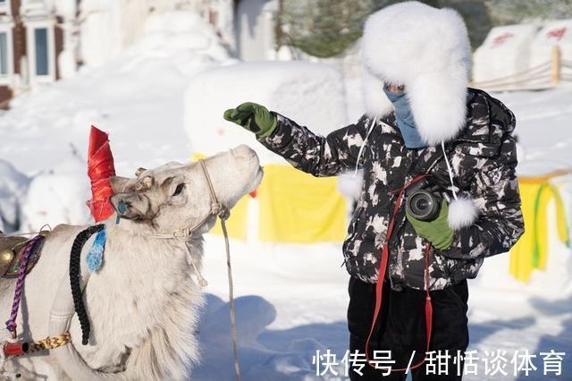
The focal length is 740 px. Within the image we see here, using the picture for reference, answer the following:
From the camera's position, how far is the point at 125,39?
22.0m

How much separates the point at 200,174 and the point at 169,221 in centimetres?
19

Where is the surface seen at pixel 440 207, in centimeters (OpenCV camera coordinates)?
(52, 6, 246)

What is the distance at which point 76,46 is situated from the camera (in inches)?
881

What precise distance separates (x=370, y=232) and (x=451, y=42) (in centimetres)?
74

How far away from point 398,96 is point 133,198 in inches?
39.4

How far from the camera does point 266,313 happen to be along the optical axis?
5273 millimetres

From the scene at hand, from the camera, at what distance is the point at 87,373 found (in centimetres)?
252

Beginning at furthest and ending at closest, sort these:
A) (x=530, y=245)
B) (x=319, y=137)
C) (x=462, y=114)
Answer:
1. (x=530, y=245)
2. (x=319, y=137)
3. (x=462, y=114)

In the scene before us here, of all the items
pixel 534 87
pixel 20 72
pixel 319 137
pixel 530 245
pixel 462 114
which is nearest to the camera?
pixel 462 114

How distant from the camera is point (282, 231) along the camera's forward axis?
7.93m

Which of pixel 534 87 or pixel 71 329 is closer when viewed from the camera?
pixel 71 329

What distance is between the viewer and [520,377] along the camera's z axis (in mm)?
4641

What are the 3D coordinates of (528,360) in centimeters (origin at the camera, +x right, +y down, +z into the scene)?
(163, 114, 495)

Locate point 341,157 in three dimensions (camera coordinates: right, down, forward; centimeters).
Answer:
(23, -13, 298)

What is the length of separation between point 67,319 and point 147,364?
0.32 m

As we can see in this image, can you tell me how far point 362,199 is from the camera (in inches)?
111

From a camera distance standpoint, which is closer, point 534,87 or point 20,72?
point 534,87

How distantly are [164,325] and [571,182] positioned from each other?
5123 mm

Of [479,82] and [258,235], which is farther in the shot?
[479,82]

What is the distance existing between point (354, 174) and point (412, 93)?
1.46ft

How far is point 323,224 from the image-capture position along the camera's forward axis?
788 cm

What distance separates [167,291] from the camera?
2.56m
